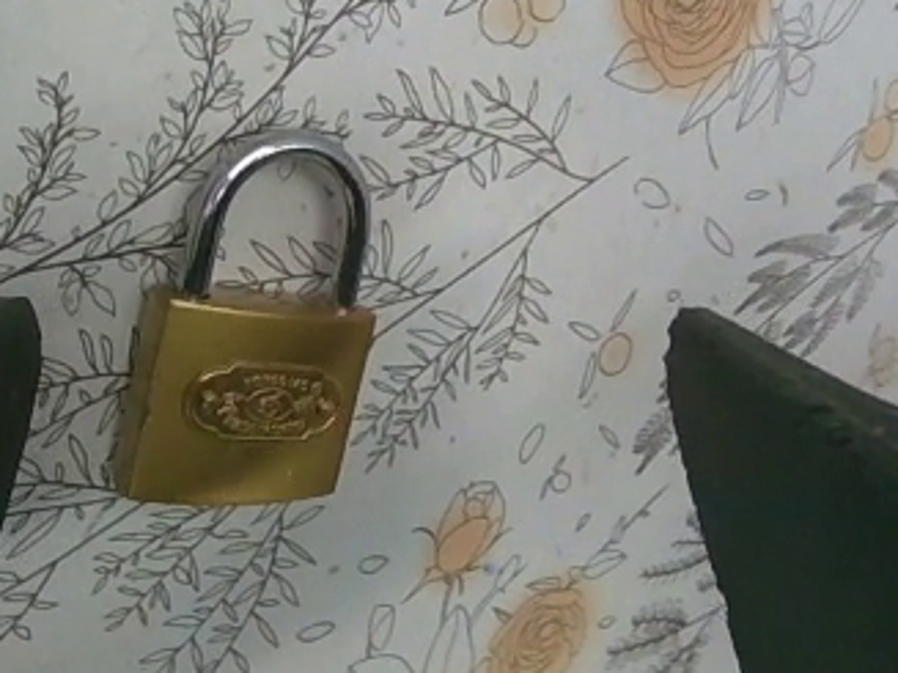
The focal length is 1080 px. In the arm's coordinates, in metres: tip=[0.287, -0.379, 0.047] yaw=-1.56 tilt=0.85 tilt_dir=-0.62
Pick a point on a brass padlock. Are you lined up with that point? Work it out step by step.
Brass padlock: pixel (243, 374)
Where the gripper would land, going straight down: (287, 298)
Gap right in the picture ≈ -0.008 m
Gap up in the picture ≈ -0.010 m
Picture right, in the arm's axes = (cos(yaw), sin(yaw)) = (cos(-1.56), sin(-1.56)) = (0.011, -1.000)
Picture up, in the arm's axes = (-sin(yaw), cos(yaw)) = (1.000, 0.011)
Move = gap right × picture right + gap up × picture up = -0.008 × (0.011, -1.000) + (-0.010) × (1.000, 0.011) = (-0.010, 0.008) m
New position = tip + move = (0.287, -0.379) + (-0.010, 0.008) = (0.277, -0.371) m
Length of the move = √((-0.010)² + 0.008²) = 0.013 m
Lined up (within 0.02 m)? 0.013 < 0.02, so yes
